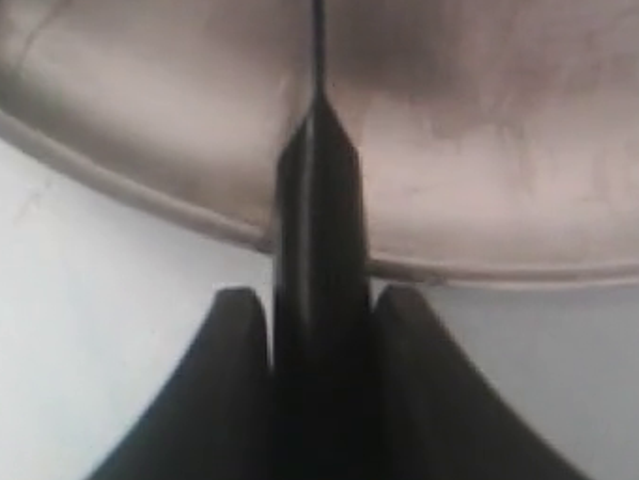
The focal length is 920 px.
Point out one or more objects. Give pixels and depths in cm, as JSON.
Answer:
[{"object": "knife", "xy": [318, 208], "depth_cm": 11.9}]

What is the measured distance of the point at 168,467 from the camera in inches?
3.31

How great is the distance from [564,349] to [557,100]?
42 millimetres

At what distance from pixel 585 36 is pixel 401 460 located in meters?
0.093

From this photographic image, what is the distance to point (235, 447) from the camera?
0.087 meters

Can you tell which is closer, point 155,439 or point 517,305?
point 155,439

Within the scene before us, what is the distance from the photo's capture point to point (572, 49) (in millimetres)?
152

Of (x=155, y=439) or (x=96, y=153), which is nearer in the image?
(x=155, y=439)

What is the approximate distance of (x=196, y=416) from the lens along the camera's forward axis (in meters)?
0.092

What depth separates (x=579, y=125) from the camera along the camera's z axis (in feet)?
0.499

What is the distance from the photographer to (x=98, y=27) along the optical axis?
147mm

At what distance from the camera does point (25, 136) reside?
0.480ft

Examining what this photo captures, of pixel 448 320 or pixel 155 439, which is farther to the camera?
pixel 448 320

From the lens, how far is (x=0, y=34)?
0.144 meters

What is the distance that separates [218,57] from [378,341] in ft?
0.215

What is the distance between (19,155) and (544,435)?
0.336ft

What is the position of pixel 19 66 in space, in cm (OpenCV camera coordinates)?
(-4.8, -2.7, 14.5)

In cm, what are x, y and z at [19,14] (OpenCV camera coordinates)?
(-4.8, -3.6, 14.5)
